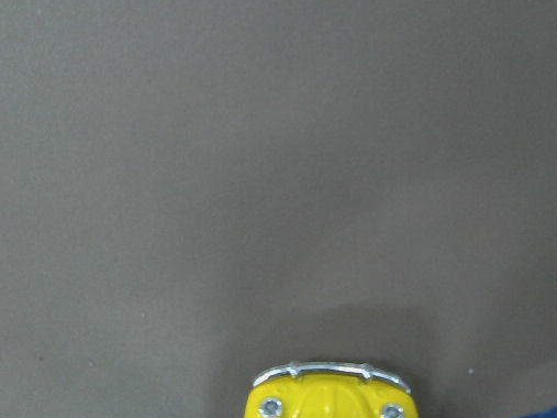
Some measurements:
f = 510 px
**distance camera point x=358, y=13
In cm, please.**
approx. 13.4cm

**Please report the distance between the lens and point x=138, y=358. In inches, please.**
approx. 6.1in

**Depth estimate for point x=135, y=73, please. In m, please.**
approx. 0.140m

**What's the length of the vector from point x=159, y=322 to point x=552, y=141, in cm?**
approx. 12.2cm

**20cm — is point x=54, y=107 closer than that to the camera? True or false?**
true

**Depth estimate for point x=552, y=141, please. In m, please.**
approx. 0.137m

